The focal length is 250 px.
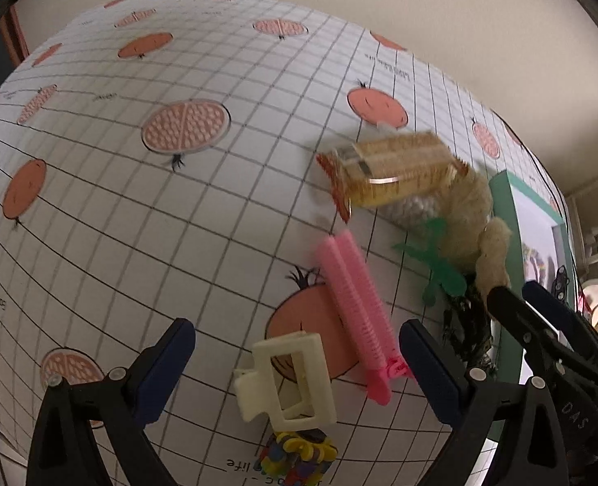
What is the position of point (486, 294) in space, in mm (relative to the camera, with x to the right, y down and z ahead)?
(118, 31, 123)

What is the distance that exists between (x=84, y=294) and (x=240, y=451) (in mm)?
142

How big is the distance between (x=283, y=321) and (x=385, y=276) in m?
0.077

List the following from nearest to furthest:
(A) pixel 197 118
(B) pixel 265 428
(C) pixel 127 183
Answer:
(B) pixel 265 428, (C) pixel 127 183, (A) pixel 197 118

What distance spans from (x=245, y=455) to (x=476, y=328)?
0.594 feet

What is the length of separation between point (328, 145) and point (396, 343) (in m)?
0.151

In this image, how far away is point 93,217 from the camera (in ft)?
0.434

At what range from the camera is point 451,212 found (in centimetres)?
14.5

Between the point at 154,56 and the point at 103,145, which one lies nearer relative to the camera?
the point at 103,145

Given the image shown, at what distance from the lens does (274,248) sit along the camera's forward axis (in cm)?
15.5

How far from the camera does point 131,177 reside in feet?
0.481

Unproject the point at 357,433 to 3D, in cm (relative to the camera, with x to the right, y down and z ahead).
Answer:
(4.0, 12.8, 13.0)

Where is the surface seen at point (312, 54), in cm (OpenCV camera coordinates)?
(1.6, -21.5, 22.7)

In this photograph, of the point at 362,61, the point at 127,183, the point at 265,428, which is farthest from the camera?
the point at 362,61

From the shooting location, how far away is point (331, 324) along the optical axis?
149 millimetres

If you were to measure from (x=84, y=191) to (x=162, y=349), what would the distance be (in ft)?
0.490

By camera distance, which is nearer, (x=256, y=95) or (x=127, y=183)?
(x=127, y=183)

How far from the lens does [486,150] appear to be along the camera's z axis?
10.08 inches

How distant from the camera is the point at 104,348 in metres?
0.112

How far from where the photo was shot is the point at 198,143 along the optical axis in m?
0.165

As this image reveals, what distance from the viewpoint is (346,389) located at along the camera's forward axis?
138mm

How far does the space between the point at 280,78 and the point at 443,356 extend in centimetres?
24.6
